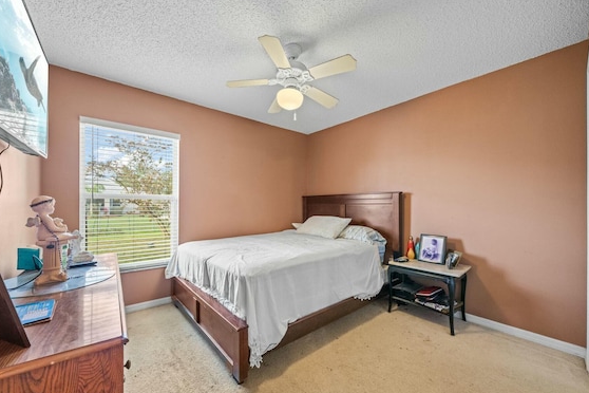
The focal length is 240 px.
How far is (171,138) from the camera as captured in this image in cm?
301

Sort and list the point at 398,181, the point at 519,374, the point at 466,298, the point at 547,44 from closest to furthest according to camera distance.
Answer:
the point at 519,374 < the point at 547,44 < the point at 466,298 < the point at 398,181

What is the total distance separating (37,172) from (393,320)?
3.78 m

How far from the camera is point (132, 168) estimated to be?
2764 mm

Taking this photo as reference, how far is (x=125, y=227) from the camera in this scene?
2.70 metres

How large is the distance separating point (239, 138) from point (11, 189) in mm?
2594

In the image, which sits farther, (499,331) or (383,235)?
(383,235)

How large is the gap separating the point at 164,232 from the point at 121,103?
1.59m

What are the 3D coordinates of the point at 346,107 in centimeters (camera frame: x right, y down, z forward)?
(71, -123, 347)

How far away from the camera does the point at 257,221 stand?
3.91 metres

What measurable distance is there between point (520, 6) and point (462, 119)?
3.78 feet

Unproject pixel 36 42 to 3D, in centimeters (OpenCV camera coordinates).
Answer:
(-155, -92, 139)

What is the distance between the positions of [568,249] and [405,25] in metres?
2.33

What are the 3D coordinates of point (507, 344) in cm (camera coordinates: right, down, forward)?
(190, 134, 227)

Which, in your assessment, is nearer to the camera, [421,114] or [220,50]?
[220,50]

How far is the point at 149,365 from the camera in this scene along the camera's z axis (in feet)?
5.87

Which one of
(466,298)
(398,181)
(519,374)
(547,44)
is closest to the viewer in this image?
(519,374)

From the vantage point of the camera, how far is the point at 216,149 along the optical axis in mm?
3428

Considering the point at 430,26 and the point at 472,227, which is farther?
the point at 472,227

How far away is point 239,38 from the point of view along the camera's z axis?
2012mm

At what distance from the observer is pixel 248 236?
11.6 feet

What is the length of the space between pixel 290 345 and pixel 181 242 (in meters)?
1.85

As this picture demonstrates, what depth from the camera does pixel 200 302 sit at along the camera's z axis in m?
2.14
